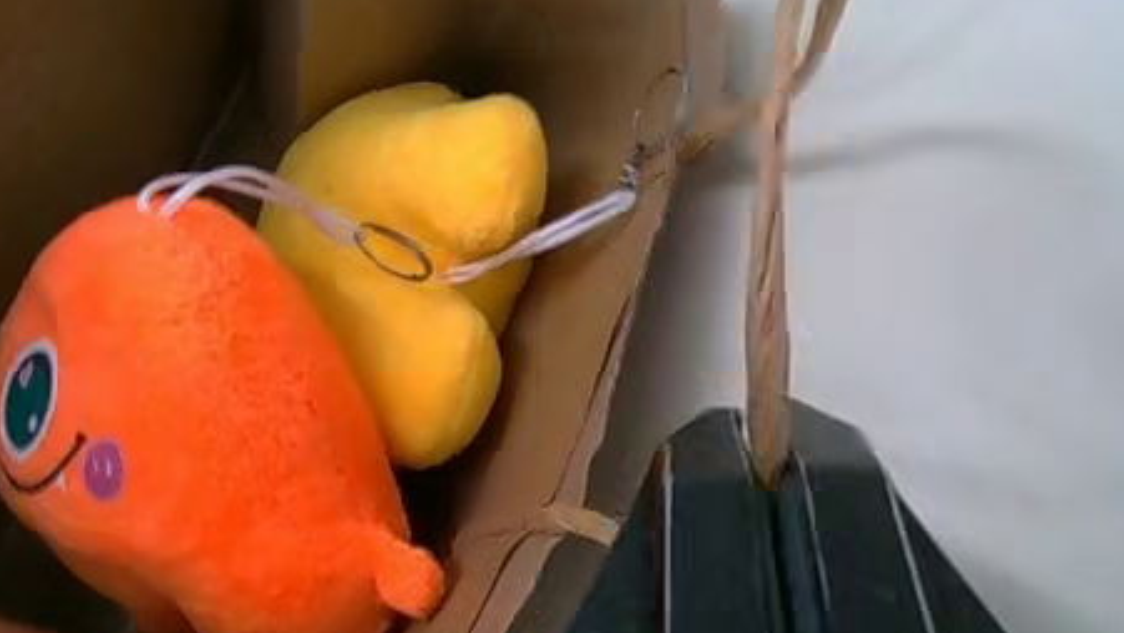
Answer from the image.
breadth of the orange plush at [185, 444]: 0.057 m.
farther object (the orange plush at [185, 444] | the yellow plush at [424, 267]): The yellow plush.
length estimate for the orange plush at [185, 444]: 0.088 m.
